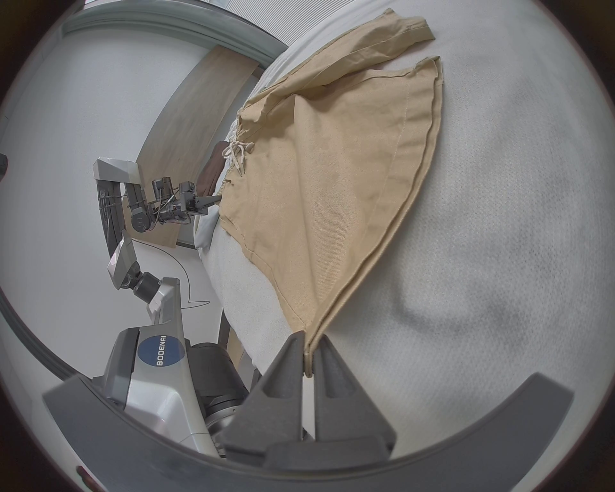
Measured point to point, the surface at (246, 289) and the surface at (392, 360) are 192 mm apart.
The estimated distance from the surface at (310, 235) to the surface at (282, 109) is 210 mm.
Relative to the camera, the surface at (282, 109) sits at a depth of 198 mm.
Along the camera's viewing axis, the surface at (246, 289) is 216 mm out.
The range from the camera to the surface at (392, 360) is 72 mm.
